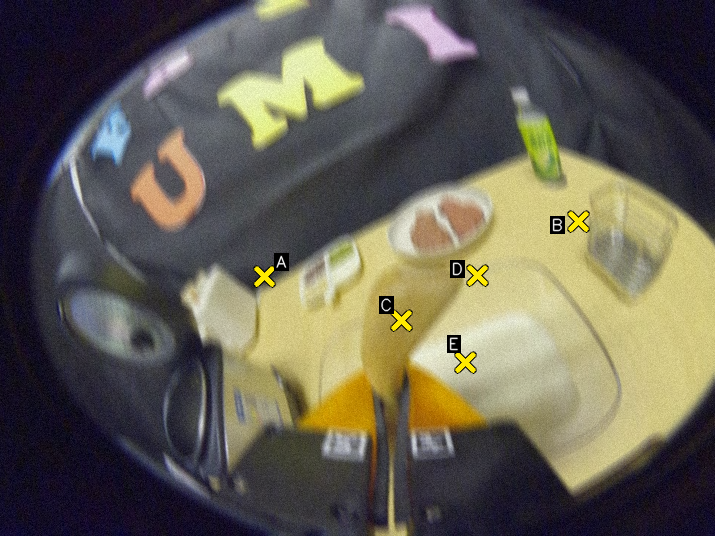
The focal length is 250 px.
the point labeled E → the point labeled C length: 19.5 cm.
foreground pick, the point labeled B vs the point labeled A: The point labeled B.
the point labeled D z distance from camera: 30.1 cm.
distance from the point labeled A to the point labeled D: 67.0 cm.
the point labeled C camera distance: 8.4 cm.
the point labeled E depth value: 22.2 cm.
